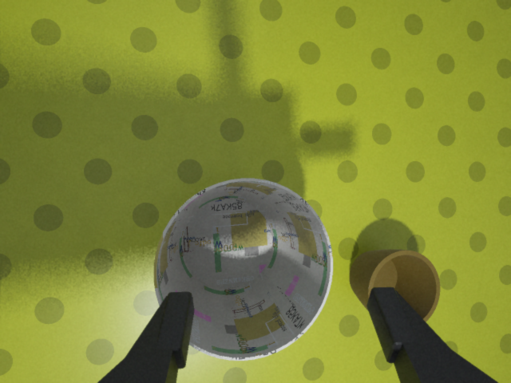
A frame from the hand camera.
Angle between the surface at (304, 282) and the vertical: 3°
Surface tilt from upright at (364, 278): 7°
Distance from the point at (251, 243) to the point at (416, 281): 13cm
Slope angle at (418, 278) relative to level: 80°
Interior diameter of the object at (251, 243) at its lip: 9cm
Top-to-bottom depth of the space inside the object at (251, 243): 8cm
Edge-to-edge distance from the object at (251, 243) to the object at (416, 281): 5cm
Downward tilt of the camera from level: 78°
